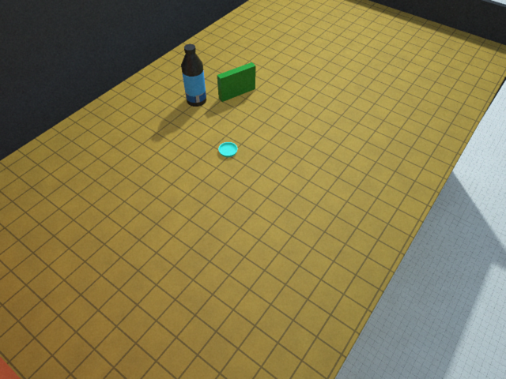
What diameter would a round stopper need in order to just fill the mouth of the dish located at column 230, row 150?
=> About 4.8 cm
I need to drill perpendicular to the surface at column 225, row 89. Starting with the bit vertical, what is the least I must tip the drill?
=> About 89°
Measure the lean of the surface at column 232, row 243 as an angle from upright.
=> About 90°
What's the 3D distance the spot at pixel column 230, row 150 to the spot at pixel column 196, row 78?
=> About 22.8 cm
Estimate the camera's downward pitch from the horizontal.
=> About 52°
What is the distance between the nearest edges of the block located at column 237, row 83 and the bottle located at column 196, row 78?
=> About 3.6 cm
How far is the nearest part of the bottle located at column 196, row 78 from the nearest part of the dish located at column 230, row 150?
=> About 18.0 cm
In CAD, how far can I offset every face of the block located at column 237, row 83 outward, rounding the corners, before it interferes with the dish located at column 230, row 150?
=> About 17.9 cm
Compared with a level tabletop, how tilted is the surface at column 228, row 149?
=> About 1°
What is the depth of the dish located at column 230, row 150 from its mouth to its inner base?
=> About 0.7 cm
